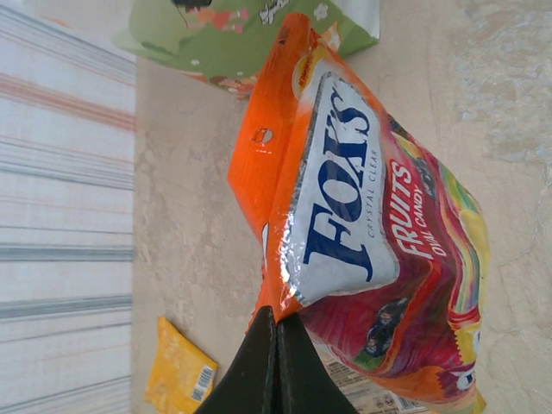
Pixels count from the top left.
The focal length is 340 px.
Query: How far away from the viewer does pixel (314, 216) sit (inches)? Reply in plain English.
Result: The z-distance from the camera to pixel (314, 216) is 3.5 in.
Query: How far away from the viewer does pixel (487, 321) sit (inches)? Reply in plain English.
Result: The z-distance from the camera to pixel (487, 321) is 9.6 in.
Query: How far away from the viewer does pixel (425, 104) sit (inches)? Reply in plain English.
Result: The z-distance from the camera to pixel (425, 104) is 11.5 in.
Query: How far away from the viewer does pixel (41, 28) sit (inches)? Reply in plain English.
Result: The z-distance from the camera to pixel (41, 28) is 23.4 in.
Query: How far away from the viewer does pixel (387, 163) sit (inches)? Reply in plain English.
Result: The z-distance from the camera to pixel (387, 163) is 4.8 in.
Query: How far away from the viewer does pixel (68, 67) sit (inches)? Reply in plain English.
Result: The z-distance from the camera to pixel (68, 67) is 24.2 in.
